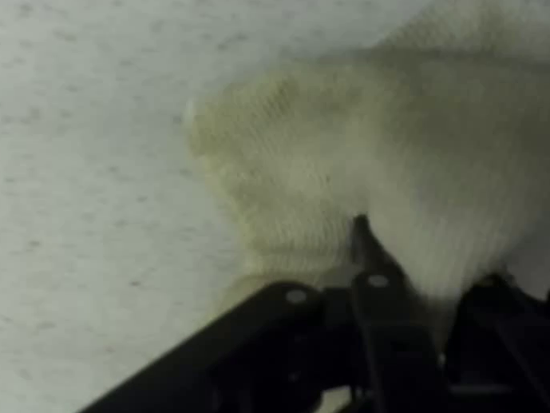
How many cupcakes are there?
There are no cupcakes in view.
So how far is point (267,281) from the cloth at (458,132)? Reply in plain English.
The distance of point (267,281) from the cloth at (458,132) is about 7 centimetres.
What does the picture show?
A black gripper is at a crumpled cream-coloured knitted fabric item lying on a pale, speckled surface.
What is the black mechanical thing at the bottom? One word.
Gripper
